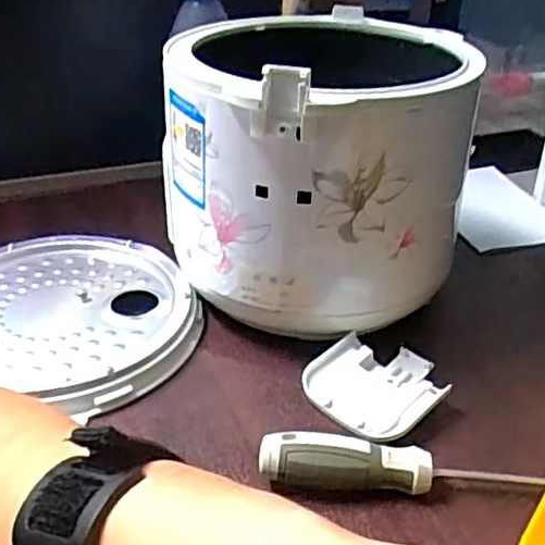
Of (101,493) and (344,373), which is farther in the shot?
(344,373)

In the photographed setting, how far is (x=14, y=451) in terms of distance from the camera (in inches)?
9.92

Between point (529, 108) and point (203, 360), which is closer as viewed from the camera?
point (203, 360)

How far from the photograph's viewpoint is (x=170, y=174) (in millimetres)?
478

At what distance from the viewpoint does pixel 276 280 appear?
1.418 feet

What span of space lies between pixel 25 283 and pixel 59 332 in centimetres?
7.4

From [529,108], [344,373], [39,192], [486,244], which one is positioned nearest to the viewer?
[344,373]

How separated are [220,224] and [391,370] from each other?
0.143 m

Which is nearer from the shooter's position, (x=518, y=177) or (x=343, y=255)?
(x=343, y=255)

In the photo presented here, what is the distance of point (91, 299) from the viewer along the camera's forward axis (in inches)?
19.74

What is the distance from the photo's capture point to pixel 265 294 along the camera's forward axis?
0.439 meters

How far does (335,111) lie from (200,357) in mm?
190

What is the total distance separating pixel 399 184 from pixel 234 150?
0.097 m

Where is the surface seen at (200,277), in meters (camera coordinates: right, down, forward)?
(-0.048, 0.004, 0.475)

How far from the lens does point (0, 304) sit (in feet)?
1.623

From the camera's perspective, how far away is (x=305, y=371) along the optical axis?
1.432ft

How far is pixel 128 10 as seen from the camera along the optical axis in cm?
66.2

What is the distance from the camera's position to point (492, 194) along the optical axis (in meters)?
0.694

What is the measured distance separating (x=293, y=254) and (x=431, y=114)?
0.113 metres

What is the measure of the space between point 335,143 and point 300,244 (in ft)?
0.224

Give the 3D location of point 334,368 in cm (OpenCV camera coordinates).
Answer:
(3.9, 6.0, 44.1)

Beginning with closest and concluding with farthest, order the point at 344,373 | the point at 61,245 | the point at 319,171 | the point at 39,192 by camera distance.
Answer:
the point at 319,171 < the point at 344,373 < the point at 61,245 < the point at 39,192

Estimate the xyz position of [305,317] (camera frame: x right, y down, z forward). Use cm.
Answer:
(2.1, 2.8, 44.8)
